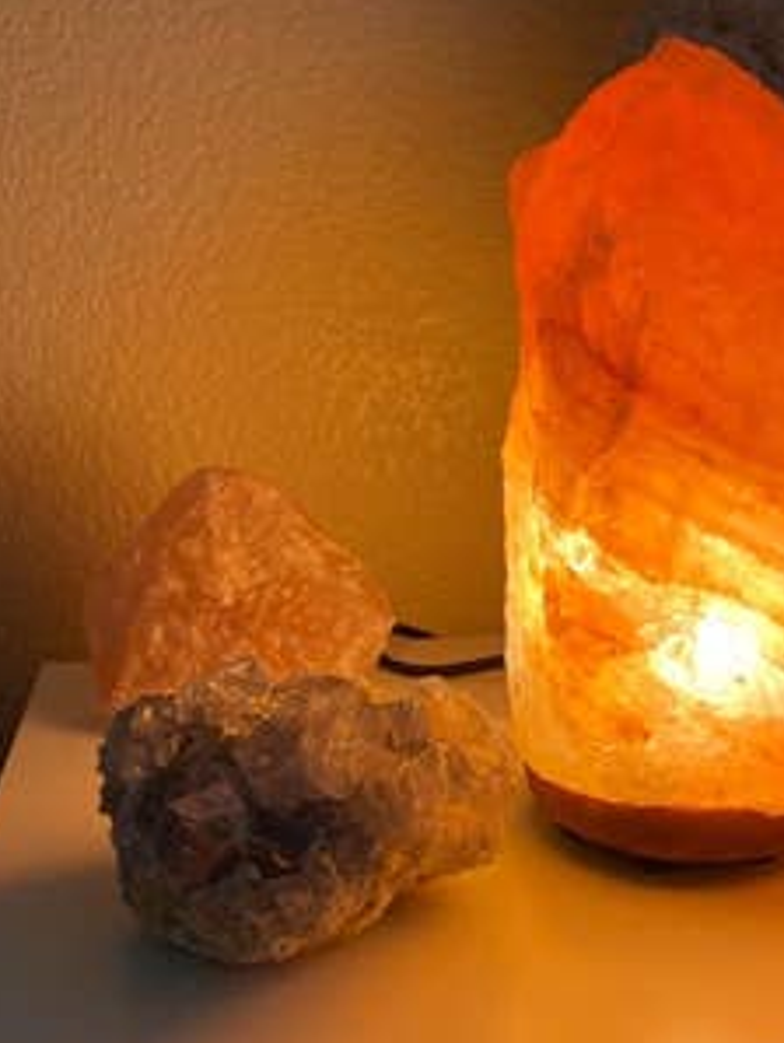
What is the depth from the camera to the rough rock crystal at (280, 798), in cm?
46.0
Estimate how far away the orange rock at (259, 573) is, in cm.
61.5
